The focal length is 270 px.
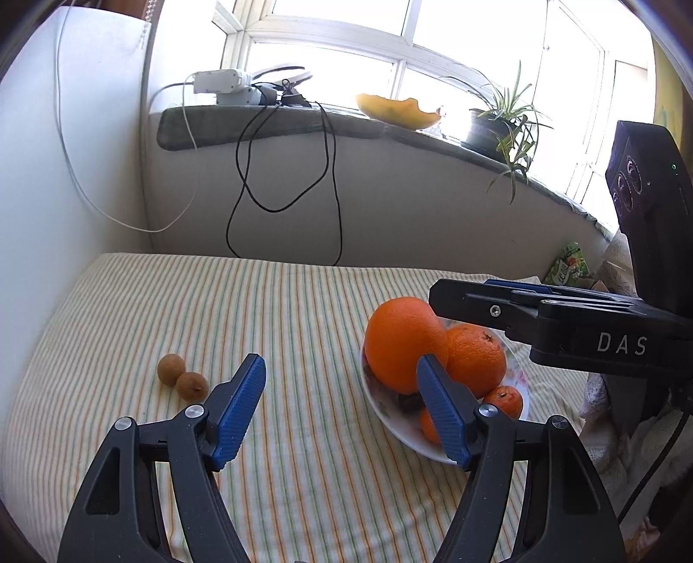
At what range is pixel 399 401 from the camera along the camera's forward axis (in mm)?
197

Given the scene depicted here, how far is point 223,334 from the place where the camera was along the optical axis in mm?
234

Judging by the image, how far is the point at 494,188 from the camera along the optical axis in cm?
51.4

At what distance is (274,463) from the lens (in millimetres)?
153

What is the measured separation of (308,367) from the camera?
22.7 cm

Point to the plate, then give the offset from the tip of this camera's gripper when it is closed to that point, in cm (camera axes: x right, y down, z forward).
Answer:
(400, 424), offset (4.3, 6.4, 4.2)

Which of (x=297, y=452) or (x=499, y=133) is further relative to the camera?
(x=499, y=133)

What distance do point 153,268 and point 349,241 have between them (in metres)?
0.38

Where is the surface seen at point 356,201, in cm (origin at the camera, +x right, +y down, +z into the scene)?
(2.9, -16.9, 49.7)

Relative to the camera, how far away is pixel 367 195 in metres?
0.49

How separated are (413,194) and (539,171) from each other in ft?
3.97

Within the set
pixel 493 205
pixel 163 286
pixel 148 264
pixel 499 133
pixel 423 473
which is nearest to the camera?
pixel 423 473

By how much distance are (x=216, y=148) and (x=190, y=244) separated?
0.682ft

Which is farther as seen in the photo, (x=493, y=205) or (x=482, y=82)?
(x=482, y=82)

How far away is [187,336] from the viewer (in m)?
0.22

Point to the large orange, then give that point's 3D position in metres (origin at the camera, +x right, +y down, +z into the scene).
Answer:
(403, 341), at (0.042, 0.036, 0.174)

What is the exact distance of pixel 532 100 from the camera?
96.0 centimetres

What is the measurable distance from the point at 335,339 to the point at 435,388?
176 mm

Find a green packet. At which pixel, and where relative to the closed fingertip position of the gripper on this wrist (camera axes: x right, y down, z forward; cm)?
(569, 264), offset (74.6, -11.3, 50.1)

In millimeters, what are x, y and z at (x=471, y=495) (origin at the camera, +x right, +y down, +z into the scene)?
(29, 47, 41)
